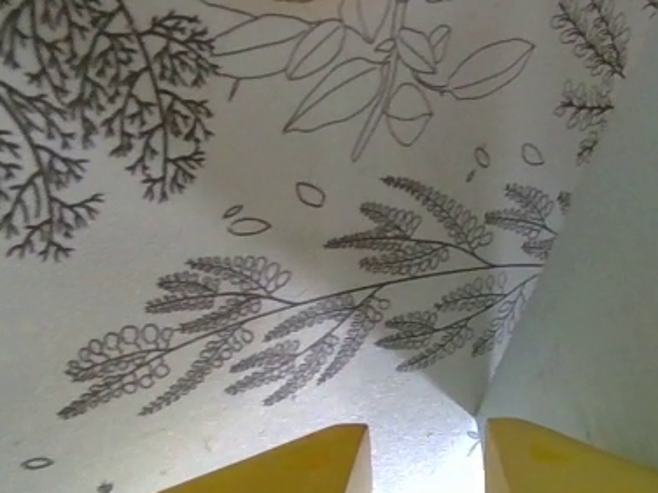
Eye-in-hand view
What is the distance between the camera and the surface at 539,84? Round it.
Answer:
12 cm
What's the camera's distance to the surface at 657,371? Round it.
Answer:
8 cm
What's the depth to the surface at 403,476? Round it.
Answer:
13 cm
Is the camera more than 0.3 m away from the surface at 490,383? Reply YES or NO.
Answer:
NO
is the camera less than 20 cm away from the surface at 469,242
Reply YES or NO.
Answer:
YES
